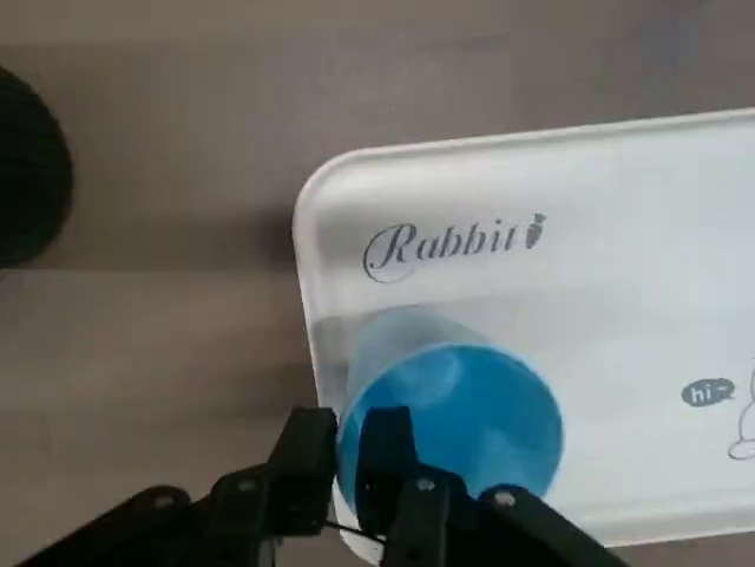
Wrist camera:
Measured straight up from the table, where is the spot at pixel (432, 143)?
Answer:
It's 0.0cm up.
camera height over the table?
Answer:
It's 21.6cm up.
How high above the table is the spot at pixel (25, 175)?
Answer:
It's 2.6cm up.
